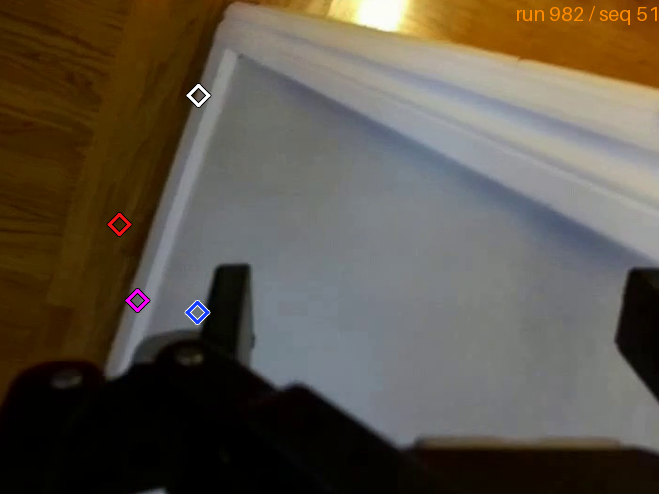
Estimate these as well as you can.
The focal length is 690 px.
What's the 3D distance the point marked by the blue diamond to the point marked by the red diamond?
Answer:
34.8 centimetres
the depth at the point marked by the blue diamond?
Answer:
92.1 centimetres
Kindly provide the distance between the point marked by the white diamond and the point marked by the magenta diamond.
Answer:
36.8 centimetres
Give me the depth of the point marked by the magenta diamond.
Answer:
118.6 centimetres
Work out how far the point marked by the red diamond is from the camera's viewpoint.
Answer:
118.4 centimetres
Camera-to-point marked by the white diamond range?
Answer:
112.9 centimetres
